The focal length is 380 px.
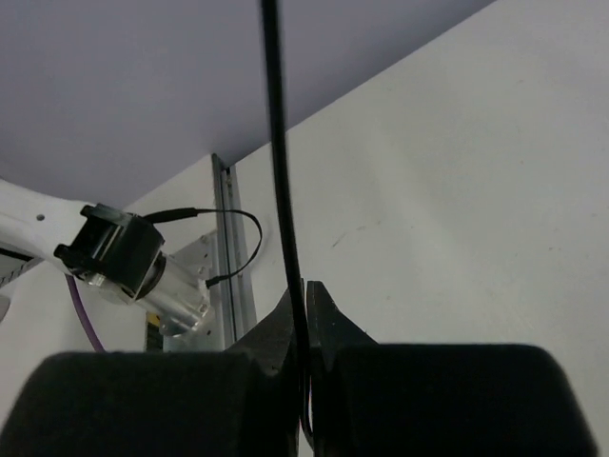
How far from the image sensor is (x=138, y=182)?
66.4 centimetres

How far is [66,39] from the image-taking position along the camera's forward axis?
0.481 meters

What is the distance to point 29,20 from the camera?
457 mm

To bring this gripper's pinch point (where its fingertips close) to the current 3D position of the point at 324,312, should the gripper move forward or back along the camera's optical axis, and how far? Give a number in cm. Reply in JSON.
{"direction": "back", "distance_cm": 4.2}

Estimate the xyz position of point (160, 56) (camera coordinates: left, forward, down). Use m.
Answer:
(0.209, 0.522, -0.245)

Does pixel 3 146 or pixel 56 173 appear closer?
pixel 3 146

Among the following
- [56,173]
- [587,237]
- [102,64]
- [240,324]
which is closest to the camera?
[587,237]

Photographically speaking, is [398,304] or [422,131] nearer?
[398,304]

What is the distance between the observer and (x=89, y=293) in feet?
2.007

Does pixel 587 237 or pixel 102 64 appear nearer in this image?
pixel 587 237

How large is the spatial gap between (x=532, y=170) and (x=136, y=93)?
1.741ft

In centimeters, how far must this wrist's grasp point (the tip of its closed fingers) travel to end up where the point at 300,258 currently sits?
29.2

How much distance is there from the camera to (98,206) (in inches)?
14.31

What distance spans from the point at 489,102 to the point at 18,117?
25.26 inches

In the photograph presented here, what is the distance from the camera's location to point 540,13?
0.478m

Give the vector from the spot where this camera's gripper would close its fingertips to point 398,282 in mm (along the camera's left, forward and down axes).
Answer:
(-88, 215, 26)

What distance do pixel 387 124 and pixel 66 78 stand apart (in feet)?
1.472

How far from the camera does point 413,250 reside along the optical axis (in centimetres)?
37.4

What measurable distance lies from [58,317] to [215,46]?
50.1cm

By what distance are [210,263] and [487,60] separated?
1.455 feet

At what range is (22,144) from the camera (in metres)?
0.565

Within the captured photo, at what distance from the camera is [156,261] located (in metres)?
0.401

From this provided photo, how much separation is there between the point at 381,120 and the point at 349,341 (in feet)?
1.541

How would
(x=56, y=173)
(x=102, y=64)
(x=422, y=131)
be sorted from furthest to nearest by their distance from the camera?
(x=56, y=173) > (x=102, y=64) > (x=422, y=131)

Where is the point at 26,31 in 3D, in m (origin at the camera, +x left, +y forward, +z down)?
(0.355, 0.465, -0.250)

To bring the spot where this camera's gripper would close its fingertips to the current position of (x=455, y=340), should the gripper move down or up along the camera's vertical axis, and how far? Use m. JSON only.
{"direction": "down", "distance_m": 0.067}

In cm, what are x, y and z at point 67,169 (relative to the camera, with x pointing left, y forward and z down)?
(40.0, 61.3, -10.1)
